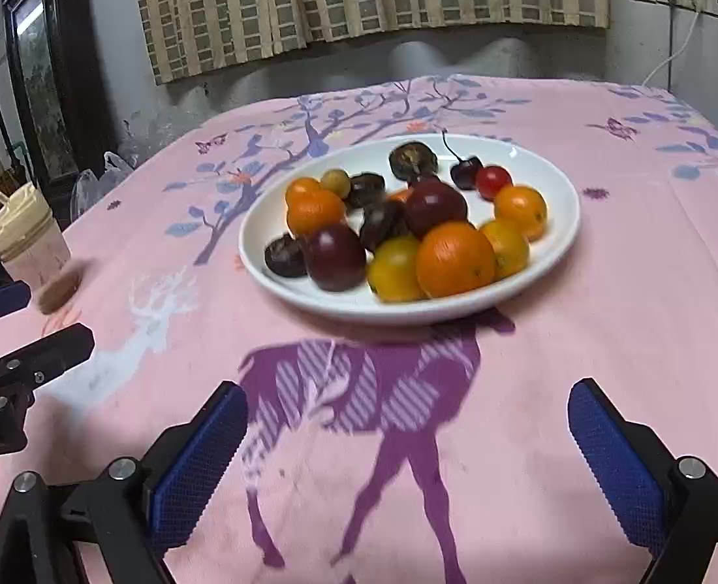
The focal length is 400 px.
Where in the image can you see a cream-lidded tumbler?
(32, 245)

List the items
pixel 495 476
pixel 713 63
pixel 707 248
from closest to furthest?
pixel 495 476, pixel 707 248, pixel 713 63

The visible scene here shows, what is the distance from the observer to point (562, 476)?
5.68 inches

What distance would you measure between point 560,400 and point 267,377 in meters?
0.16

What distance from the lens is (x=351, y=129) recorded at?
1.675 feet

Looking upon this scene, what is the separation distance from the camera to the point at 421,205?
0.22 metres

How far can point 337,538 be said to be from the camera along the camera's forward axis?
15.0cm

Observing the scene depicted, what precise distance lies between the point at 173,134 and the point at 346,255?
3.803 ft

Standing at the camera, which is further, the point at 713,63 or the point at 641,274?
the point at 713,63

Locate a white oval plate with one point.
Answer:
(275,283)

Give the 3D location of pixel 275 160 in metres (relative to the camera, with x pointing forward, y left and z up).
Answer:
(0.492, 0.111, 0.167)

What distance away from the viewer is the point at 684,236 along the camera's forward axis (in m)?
0.23

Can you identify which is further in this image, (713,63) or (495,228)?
(713,63)

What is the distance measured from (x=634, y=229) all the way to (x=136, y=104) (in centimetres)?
171.8

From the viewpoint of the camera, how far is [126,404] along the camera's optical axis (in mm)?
230

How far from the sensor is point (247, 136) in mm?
586

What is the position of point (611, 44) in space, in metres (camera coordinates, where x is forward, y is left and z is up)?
(0.772, -0.661, 0.668)

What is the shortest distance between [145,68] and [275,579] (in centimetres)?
165.6

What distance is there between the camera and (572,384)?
177 millimetres
